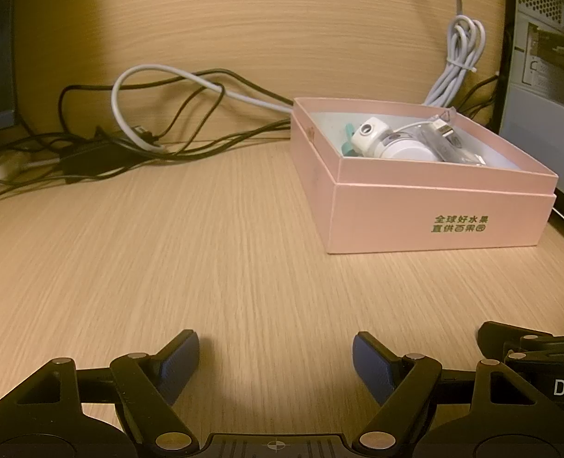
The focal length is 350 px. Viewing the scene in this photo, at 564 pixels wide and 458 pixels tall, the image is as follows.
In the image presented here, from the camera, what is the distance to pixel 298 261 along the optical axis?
227 millimetres

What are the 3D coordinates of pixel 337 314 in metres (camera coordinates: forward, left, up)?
(0.187, -0.031, -0.047)

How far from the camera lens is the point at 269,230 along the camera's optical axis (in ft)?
0.849

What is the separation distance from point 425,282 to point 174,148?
13.23 inches

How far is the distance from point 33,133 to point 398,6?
0.519 m

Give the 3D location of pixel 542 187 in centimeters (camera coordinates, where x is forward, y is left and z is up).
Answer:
(21.9, -20.9, 3.8)

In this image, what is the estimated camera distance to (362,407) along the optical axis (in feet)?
0.450

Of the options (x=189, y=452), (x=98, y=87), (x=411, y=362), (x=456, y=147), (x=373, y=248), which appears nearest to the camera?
(x=189, y=452)

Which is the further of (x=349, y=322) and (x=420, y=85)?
(x=420, y=85)

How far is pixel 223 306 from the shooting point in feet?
0.622

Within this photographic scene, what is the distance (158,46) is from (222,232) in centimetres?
27.3

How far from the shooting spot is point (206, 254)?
23.1 cm

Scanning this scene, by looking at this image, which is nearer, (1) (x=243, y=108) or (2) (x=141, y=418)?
(2) (x=141, y=418)

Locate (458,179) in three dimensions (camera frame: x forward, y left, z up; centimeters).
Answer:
(21.0, -11.8, 3.5)

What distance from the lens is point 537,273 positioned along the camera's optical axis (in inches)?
8.62

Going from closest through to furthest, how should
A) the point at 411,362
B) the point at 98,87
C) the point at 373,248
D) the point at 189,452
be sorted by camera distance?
the point at 189,452 < the point at 411,362 < the point at 373,248 < the point at 98,87

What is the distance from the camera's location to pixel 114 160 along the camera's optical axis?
35.7 centimetres

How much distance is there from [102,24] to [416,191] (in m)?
0.405

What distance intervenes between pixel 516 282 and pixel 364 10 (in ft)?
1.152

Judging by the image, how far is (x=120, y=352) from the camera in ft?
0.516

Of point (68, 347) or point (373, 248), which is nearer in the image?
point (68, 347)

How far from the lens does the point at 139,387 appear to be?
0.074 meters

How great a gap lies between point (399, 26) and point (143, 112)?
34.5 centimetres
